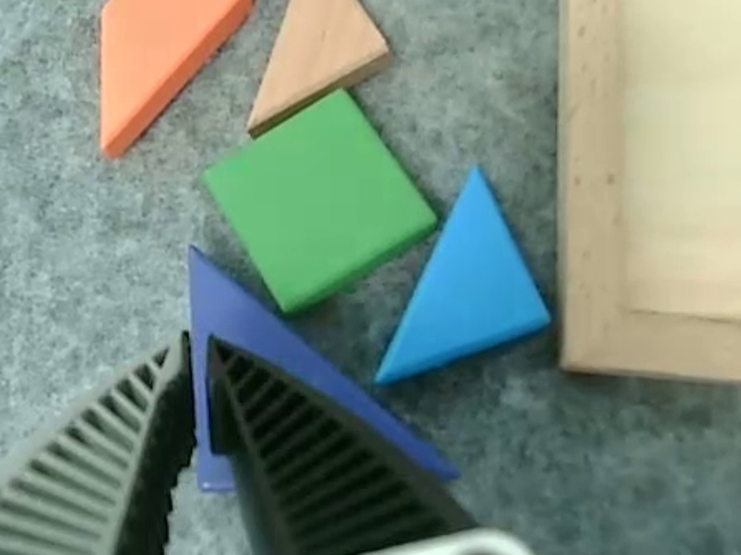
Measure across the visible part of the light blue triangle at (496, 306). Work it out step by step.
Actual size ≈ 2.2 cm
Endpoints: (424, 273), (541, 327)
Apparent size = sqrt((541 - 424)^2 + (327 - 273)^2) = 129 px
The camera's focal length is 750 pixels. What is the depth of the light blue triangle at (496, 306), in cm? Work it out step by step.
Distance from the camera = focal length * actual size / apparent size = 750 * 2.2 / 129 = 12.8 cm
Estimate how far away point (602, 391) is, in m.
0.142
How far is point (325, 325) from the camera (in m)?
0.155
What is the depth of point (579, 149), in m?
0.138
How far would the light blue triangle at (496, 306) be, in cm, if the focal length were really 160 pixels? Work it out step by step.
Distance from the camera = focal length * actual size / apparent size = 160 * 2.2 / 129 = 2.7 cm
